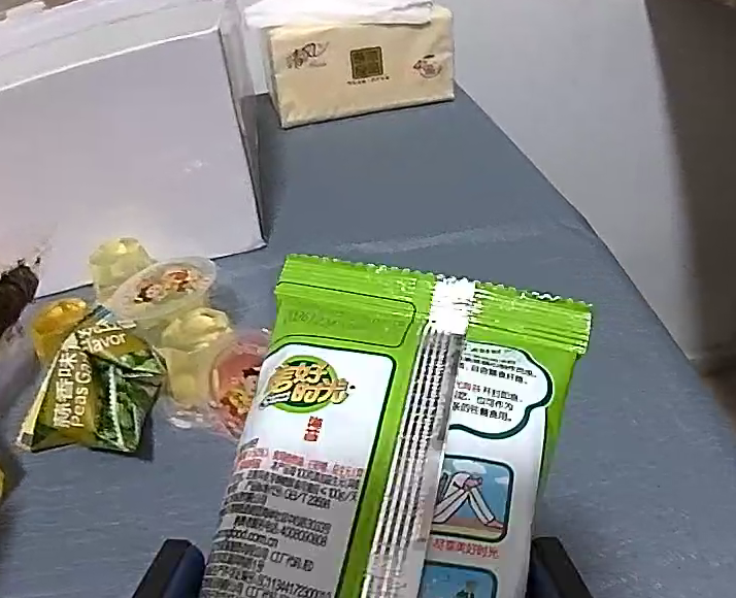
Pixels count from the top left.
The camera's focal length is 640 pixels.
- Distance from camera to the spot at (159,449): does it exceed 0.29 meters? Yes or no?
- No
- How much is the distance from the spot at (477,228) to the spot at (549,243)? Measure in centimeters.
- Roughly 3.9 centimeters.
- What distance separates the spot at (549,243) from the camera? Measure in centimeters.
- About 31.7 centimeters.
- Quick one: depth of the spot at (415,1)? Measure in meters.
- The camera is 0.423 meters from the spot at (415,1).
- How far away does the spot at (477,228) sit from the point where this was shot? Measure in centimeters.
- It's roughly 33.2 centimeters from the lens.
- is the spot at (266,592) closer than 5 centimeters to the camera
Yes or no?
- No
